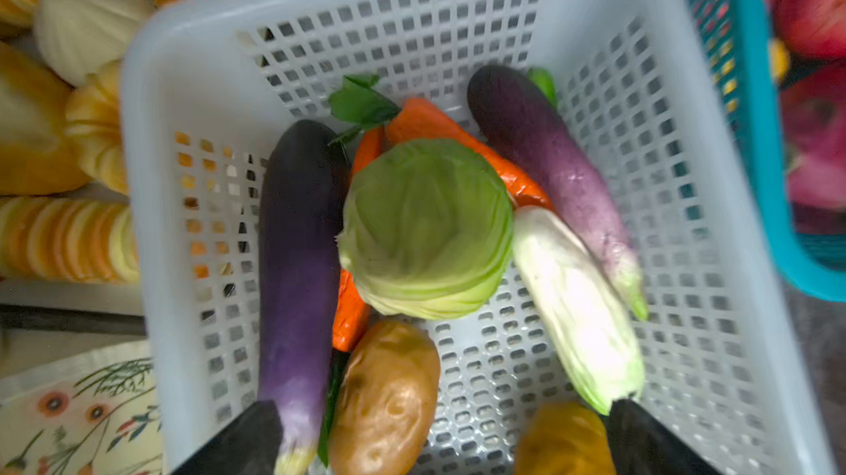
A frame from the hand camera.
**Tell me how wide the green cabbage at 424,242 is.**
The real width of the green cabbage at 424,242 is roughly 88 mm.

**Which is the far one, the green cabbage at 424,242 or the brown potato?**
Given the green cabbage at 424,242 and the brown potato, the farther one from the lens is the brown potato.

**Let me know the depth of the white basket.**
From the lens, the white basket is about 186 mm away.

